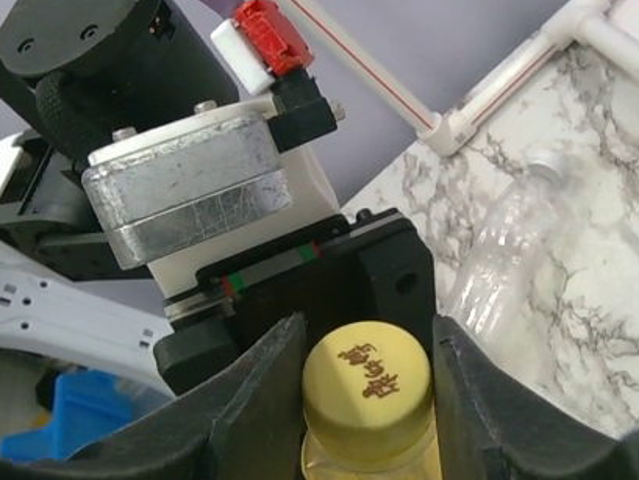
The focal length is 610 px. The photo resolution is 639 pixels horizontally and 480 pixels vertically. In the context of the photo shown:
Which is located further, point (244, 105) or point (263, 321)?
point (263, 321)

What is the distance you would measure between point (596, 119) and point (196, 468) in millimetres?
577

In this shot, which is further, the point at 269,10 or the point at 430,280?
the point at 430,280

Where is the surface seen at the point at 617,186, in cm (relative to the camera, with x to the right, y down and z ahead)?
(25.8, -4.6, 50.5)

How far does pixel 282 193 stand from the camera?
0.140m

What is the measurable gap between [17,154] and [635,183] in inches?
17.72

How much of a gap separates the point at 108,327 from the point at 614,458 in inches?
20.42

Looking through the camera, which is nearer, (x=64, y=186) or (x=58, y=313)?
(x=64, y=186)

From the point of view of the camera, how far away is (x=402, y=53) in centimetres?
71.1

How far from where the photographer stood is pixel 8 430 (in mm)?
2581

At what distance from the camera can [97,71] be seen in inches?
7.85

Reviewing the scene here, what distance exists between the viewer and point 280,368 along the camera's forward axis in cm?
11.6

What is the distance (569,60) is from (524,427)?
2.063 feet

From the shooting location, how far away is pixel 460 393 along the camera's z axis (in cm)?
9.2

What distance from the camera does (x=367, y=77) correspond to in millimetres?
601

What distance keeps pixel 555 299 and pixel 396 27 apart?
36.5 centimetres

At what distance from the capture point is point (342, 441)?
0.421ft

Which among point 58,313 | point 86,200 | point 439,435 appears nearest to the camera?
point 439,435

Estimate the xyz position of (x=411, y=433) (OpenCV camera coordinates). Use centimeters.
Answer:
(2.0, 4.1, 12.7)

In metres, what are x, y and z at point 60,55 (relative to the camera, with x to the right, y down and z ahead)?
(-0.080, -0.057, 0.200)

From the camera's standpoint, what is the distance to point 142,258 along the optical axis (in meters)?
0.135

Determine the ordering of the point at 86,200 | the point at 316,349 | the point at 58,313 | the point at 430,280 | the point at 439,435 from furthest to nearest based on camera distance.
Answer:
the point at 58,313, the point at 86,200, the point at 430,280, the point at 316,349, the point at 439,435

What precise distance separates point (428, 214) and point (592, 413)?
296 mm
